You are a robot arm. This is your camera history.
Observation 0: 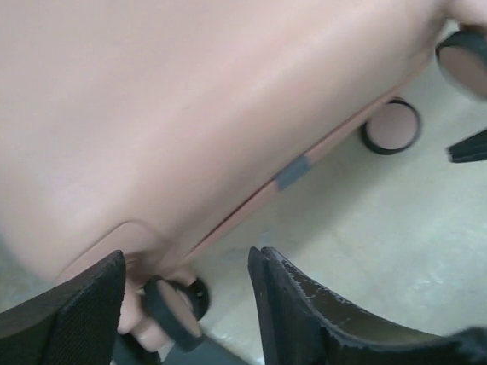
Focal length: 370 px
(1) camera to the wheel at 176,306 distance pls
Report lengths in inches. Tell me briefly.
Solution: Its depth is about 9.3 inches.
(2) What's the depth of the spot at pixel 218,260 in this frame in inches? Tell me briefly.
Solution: It's roughly 16.2 inches from the lens.
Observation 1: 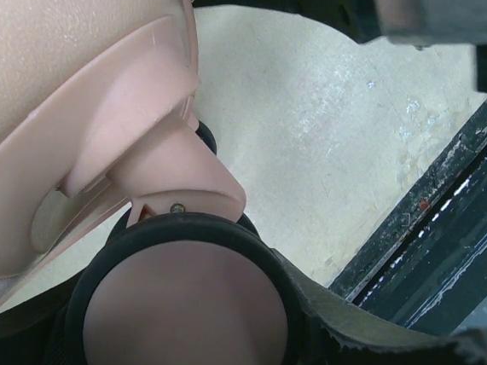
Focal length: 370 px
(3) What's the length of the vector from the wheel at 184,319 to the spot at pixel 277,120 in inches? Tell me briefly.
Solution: Estimated: 9.4 inches.
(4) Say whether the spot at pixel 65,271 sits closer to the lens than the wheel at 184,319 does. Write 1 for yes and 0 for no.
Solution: 0
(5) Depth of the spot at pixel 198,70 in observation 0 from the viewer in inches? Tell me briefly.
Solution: Depth: 8.2 inches.
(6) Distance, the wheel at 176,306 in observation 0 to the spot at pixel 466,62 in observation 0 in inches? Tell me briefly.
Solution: It comes to 9.9 inches.
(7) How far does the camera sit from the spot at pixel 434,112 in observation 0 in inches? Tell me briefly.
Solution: That's 17.3 inches.
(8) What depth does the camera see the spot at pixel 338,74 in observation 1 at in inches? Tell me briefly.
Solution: I'd estimate 12.2 inches.
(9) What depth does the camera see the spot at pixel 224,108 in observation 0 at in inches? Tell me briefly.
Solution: It's about 8.3 inches away.
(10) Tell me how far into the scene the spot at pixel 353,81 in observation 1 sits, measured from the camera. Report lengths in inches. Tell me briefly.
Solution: It's about 12.4 inches away.
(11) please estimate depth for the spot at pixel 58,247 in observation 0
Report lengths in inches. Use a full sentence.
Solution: The spot at pixel 58,247 in observation 0 sits about 8.0 inches away.
